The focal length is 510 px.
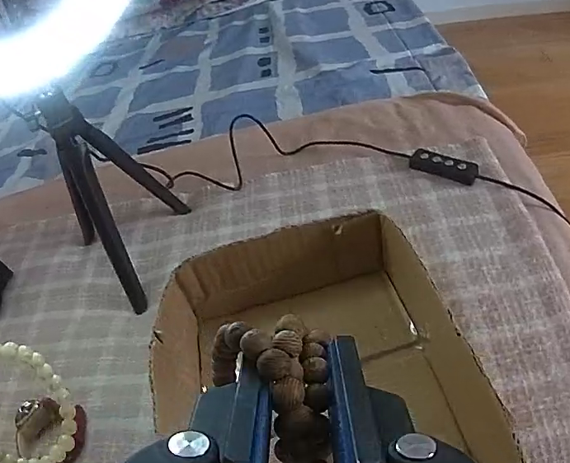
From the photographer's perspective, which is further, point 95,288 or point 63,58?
point 95,288

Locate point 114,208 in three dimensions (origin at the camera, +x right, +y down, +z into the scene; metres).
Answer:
(-0.196, -0.025, 0.560)

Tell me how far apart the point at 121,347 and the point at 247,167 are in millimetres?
247

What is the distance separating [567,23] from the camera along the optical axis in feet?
4.72

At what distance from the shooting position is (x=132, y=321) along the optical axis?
42.7cm

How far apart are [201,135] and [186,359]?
39.5 centimetres

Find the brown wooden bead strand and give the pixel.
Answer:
(300,399)

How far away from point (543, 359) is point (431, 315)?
88mm

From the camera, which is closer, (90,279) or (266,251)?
(266,251)

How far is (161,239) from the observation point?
502 mm

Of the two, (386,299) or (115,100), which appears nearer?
(386,299)

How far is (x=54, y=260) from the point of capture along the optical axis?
0.52m

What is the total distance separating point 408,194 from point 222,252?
195 millimetres

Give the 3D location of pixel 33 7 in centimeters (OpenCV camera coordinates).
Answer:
(-60.3, -52.8, 101.9)

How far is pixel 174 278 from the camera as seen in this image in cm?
36.0

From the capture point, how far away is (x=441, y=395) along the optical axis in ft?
1.00

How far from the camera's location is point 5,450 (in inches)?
13.47

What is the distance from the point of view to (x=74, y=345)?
0.41m
